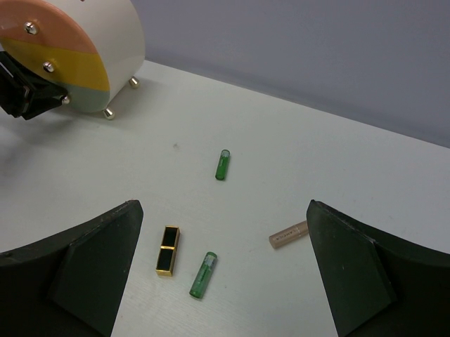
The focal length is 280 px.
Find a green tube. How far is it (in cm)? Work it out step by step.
Pixel: (199, 287)
Endpoints: (194, 297), (213, 253)
Apparent size = √((213 - 194)² + (297 - 253)²) = 48 px
Real size ≈ 6.9 cm
Distance = focal length × real size / apparent size = 280 × 6.9 / 48 = 40.2 cm
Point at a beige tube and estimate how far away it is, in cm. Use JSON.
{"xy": [290, 234], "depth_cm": 44.8}
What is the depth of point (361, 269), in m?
0.089
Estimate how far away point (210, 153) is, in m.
0.577
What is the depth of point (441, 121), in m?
0.602
